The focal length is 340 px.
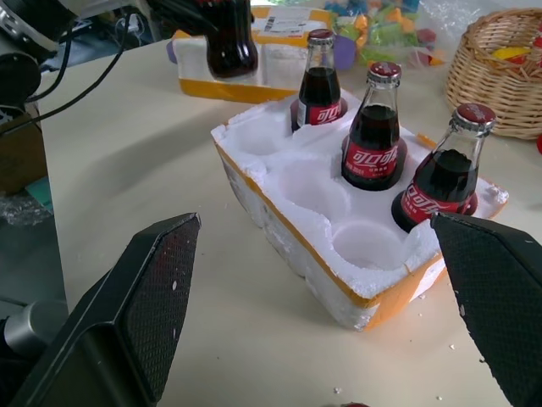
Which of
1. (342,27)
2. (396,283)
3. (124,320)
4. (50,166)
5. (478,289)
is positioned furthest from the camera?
(342,27)

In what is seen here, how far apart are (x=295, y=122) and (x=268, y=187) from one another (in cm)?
12.2

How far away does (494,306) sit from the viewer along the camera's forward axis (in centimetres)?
7.4

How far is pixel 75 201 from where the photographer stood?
45.3cm

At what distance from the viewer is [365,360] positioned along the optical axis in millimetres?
293

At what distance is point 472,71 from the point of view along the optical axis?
44.2 centimetres

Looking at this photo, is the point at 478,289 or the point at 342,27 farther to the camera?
the point at 342,27

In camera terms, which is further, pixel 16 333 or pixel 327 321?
pixel 16 333

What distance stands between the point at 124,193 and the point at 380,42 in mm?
495

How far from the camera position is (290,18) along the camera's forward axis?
1.924 ft

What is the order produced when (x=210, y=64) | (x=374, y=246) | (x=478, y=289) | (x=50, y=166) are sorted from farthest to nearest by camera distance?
1. (x=50, y=166)
2. (x=210, y=64)
3. (x=374, y=246)
4. (x=478, y=289)

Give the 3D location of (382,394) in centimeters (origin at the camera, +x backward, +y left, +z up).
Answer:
(-27.5, -9.4, -15.9)

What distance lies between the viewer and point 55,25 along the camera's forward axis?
308mm

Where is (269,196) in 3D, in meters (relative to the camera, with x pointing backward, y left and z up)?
(-0.305, -0.001, 0.006)

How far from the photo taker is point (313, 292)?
327 millimetres

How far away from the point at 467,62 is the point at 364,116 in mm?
266

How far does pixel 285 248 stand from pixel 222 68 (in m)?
0.21

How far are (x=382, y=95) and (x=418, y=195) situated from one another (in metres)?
0.09

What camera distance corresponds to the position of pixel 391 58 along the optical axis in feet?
1.88

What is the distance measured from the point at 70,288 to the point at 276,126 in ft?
0.96

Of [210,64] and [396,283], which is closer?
[396,283]

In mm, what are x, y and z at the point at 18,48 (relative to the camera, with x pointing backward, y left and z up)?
(-303, 231, 141)

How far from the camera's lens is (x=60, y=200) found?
45.7 cm
